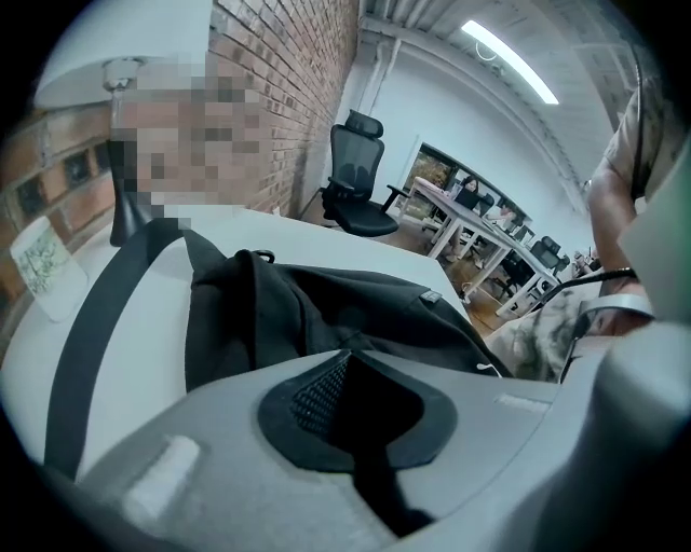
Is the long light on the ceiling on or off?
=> The ceiling light is on.
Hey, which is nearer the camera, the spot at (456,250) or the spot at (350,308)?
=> spot at (350,308)
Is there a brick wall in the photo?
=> Yes, there is a brick wall.
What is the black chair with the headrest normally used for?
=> Sitting at a desk
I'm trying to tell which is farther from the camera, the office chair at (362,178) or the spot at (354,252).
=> office chair at (362,178)
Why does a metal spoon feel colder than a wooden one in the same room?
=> Metal conducts heat away from your hand faster than wood does.
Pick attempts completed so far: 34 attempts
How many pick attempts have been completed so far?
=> 34 attempts have been completed so far.
